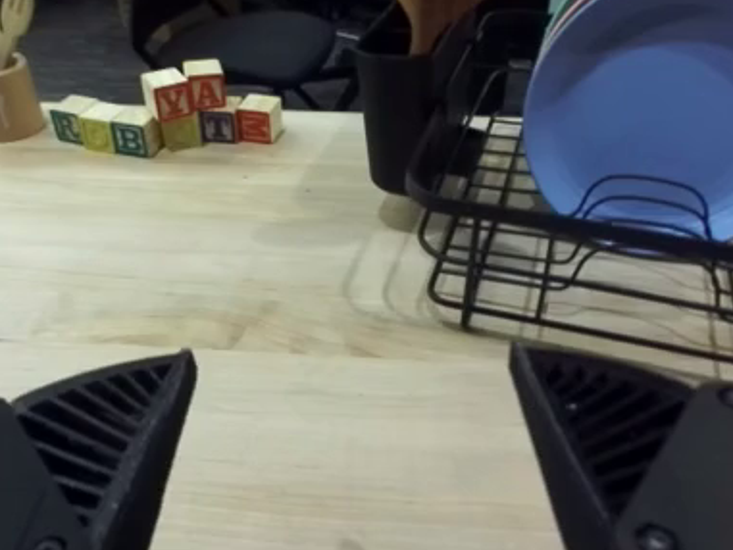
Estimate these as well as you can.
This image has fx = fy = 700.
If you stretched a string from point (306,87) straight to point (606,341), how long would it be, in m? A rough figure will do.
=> 2.14m.
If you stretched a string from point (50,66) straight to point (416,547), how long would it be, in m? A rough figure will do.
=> 2.85m.
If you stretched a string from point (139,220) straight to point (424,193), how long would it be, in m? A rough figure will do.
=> 0.24m.
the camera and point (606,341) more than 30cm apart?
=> Yes.
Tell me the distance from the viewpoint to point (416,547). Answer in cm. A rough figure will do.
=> 31cm.
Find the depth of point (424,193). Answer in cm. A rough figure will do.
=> 36cm.
